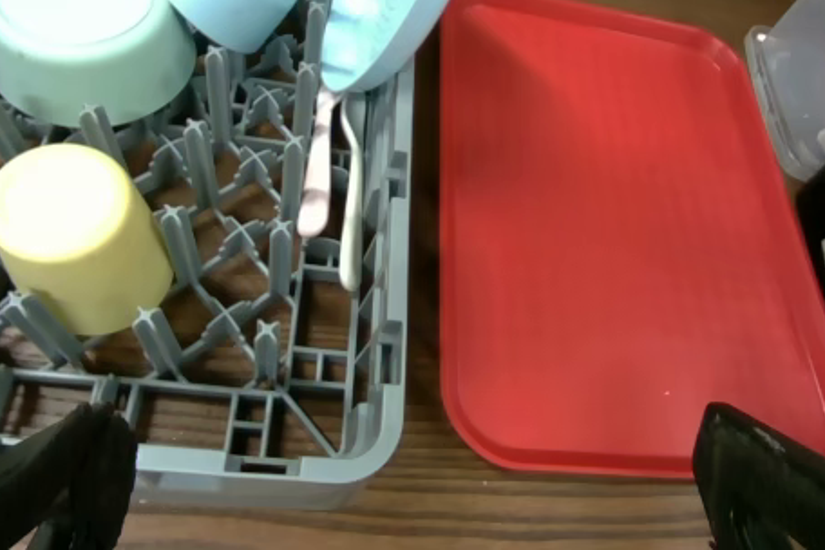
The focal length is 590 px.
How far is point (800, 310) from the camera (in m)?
0.45
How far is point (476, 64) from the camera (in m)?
0.50
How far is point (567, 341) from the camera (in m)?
0.40
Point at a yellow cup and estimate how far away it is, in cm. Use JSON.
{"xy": [71, 225], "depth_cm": 24.0}
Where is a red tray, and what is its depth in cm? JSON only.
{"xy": [634, 308], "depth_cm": 41.8}
